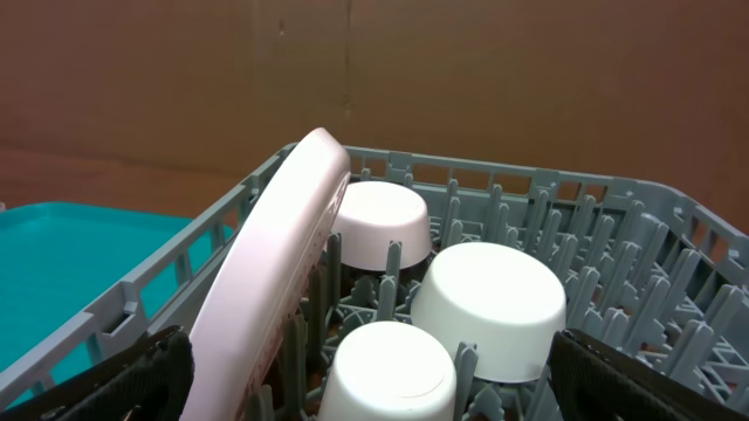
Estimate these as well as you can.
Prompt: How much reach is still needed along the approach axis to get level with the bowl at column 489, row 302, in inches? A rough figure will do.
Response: 5 inches

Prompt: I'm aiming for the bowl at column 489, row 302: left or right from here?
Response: right

